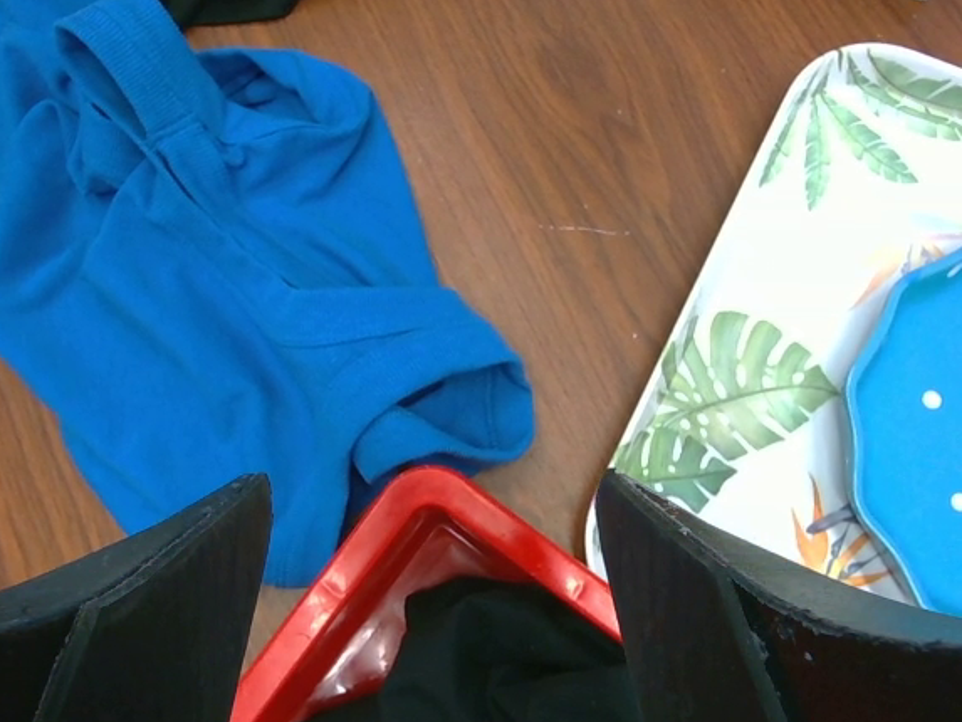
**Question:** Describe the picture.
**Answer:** A gripper is over a red container with dark cloth in it, near a blue garment and a white leaf-patterned tray holding a blue item with white dots, on a wooden surface.

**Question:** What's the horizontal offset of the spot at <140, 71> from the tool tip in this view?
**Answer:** 126 mm to the left, roughly.

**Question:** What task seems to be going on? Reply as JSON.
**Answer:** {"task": "sorting or handling clothes"}

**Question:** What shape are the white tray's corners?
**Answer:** The visible corner of the white tray is rounded.

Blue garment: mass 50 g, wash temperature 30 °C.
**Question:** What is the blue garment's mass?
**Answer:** 50 g

